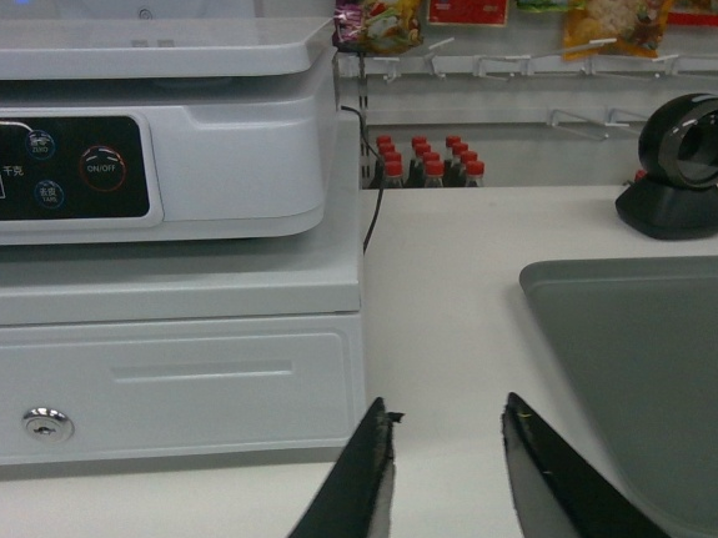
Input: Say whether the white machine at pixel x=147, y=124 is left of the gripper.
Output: Yes.
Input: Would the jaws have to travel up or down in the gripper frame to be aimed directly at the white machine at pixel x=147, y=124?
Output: Up.
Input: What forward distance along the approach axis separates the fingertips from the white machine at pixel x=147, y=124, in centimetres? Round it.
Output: 12 centimetres.
